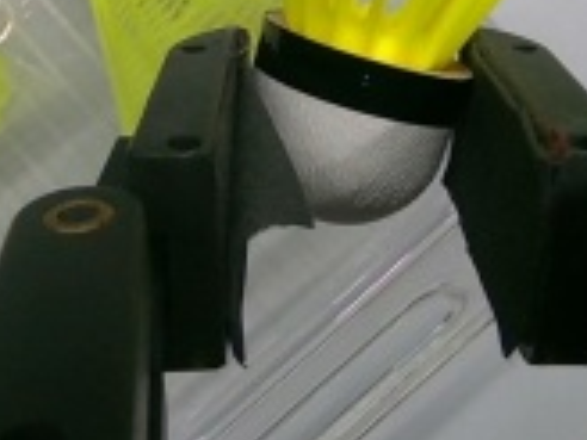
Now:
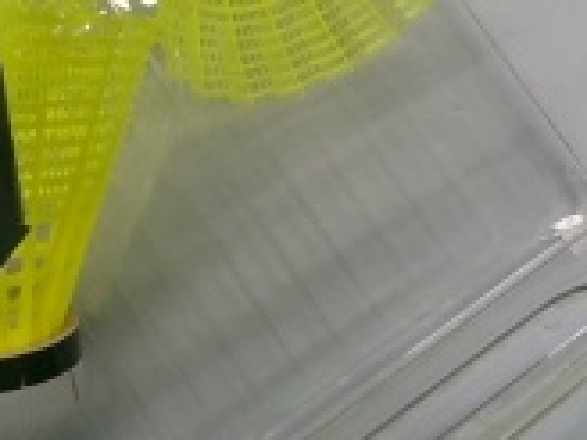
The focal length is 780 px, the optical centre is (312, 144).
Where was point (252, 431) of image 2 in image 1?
[214, 397]
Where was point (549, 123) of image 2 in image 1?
hidden
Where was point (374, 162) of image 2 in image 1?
hidden
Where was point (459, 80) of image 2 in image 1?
hidden
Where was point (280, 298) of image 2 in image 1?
hidden
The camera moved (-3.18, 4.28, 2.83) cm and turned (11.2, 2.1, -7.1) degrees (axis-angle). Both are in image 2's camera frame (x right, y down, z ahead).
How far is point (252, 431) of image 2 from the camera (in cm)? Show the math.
Match in image 1: (214, 397)
Lens distortion: small
Without the rotation = (214, 397) rotated by (-11.2, -2.1, 7.1) degrees = (131, 563)
Disparity in y = 563 - 431 = 132 px
Pixels from centre = 563 - 144 = 419 px
Depth = (focal length * move down - pixels from centre * move ahead) / disparity = (780 * 4.28 - 419 * 2.83) / 132 = (3338.4 - 1185.77) / 132 = 2152.63 / 132 = 16.3 cm
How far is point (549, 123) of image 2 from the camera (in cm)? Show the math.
Match in image 1: hidden, so can't triangulate
Depth ~ 18.7 cm
